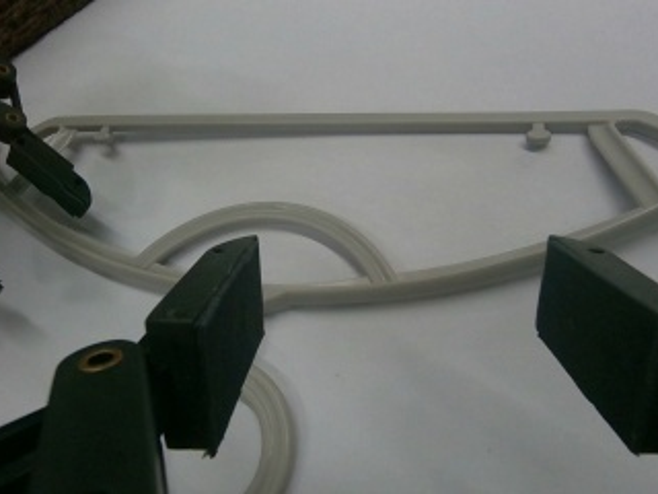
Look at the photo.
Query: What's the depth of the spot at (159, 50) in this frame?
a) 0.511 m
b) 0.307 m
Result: b
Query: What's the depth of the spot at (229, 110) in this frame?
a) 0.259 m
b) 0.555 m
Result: a
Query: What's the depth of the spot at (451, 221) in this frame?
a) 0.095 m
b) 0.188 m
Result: b
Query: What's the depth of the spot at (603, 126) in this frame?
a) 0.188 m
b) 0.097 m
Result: a
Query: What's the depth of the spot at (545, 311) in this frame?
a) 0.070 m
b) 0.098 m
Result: b
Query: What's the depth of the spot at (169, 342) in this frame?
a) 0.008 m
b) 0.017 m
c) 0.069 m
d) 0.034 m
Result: c
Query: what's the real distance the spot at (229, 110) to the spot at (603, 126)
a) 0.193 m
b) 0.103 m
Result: a
